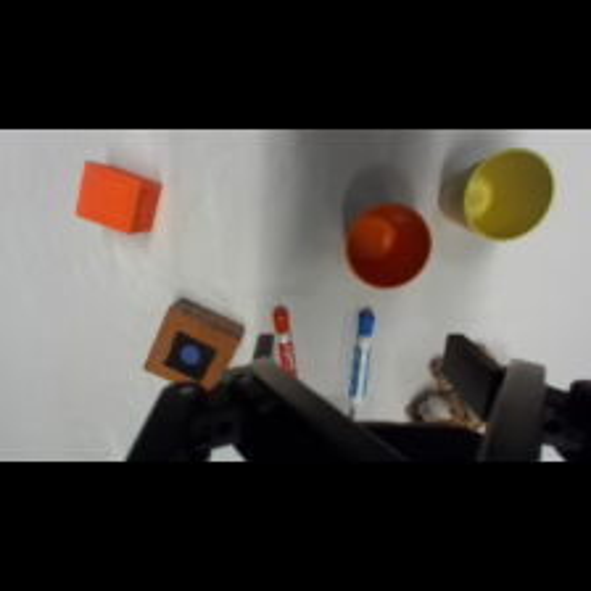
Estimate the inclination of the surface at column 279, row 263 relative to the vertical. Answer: Approximately 90 degrees
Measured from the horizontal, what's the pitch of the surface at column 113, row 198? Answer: Approximately 0 degrees
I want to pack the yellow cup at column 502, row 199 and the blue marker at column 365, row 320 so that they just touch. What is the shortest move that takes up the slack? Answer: Approximately 127 mm
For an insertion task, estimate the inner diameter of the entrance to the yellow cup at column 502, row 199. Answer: Approximately 78 mm
